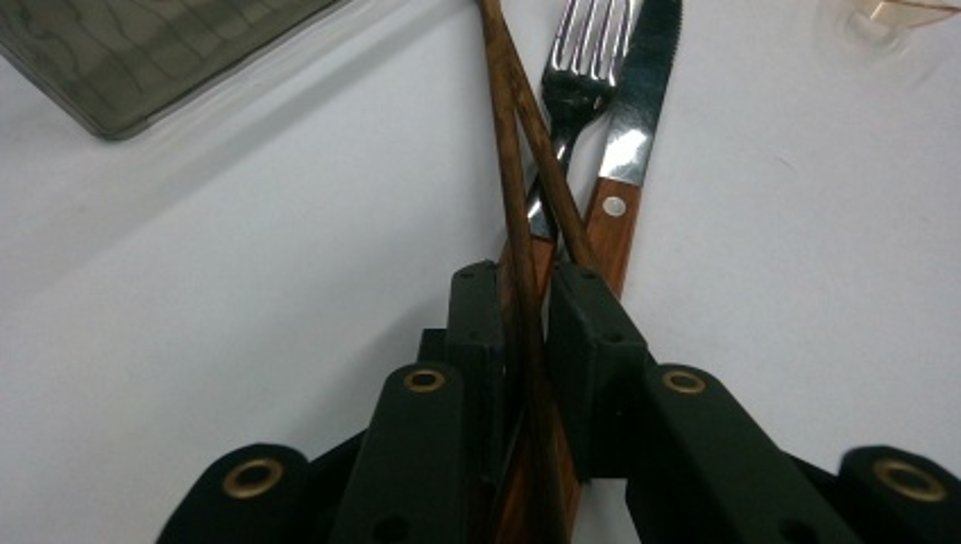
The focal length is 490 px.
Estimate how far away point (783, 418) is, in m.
0.117
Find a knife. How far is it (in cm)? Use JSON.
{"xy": [644, 71], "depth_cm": 15.5}
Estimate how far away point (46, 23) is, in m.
0.119
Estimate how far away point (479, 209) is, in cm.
14.1
